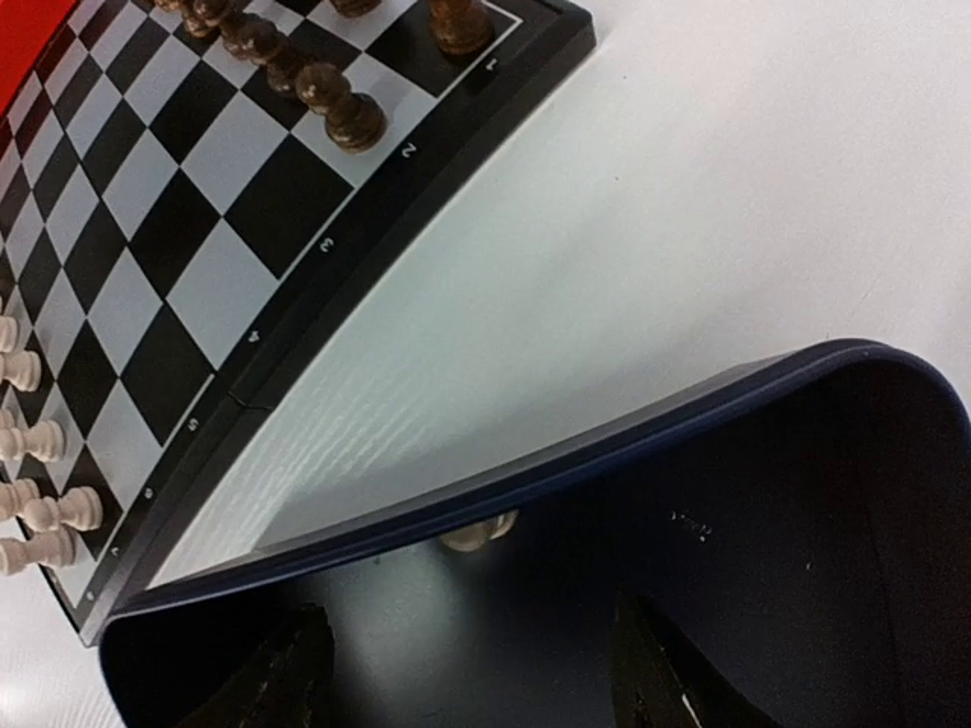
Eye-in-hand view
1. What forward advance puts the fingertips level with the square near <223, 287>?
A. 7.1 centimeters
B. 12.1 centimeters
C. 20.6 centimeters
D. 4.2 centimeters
A
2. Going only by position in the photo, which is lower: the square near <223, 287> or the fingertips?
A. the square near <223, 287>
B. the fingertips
B
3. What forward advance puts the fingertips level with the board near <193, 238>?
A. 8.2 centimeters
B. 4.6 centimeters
A
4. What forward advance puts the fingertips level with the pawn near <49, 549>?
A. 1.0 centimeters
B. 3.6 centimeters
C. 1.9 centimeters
B
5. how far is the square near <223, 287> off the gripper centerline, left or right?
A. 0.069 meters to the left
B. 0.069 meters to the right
A
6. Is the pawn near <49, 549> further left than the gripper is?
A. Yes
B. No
A
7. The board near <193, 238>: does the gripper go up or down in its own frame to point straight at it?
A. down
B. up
B
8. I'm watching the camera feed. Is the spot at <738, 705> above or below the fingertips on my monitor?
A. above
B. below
B
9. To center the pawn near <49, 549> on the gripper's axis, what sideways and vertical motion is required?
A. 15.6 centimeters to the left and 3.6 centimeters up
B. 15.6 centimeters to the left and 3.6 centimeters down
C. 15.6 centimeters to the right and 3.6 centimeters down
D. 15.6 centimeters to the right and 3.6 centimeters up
B
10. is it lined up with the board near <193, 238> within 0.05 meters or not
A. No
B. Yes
A
